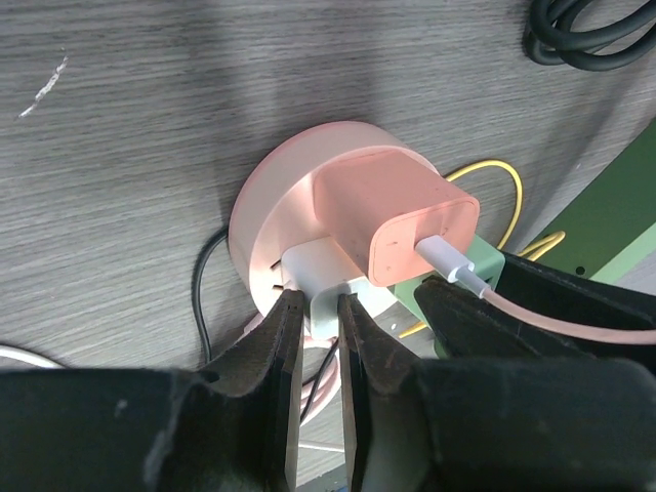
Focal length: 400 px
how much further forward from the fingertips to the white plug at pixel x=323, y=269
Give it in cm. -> around 0.7 centimeters
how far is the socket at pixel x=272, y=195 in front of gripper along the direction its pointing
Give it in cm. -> around 3.1 centimeters
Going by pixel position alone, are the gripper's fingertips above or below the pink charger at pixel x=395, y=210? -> below
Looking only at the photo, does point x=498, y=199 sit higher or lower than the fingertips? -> higher
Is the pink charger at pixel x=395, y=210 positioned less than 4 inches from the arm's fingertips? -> yes
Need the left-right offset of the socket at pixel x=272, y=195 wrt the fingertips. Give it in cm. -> 1.8 centimeters left
